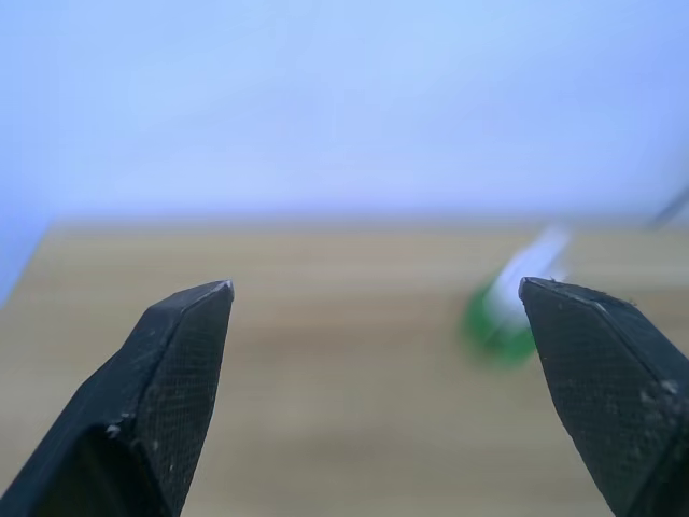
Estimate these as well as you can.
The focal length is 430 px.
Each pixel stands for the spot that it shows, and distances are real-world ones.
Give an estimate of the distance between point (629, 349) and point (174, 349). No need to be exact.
About 3 in
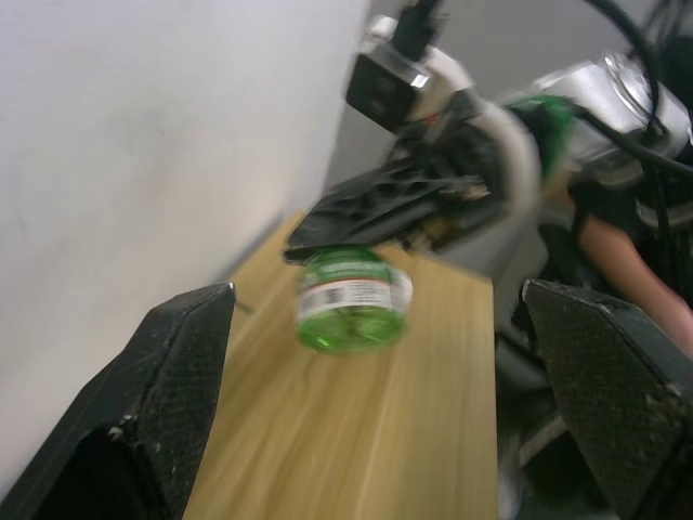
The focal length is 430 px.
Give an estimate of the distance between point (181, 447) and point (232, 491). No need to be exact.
About 10 in
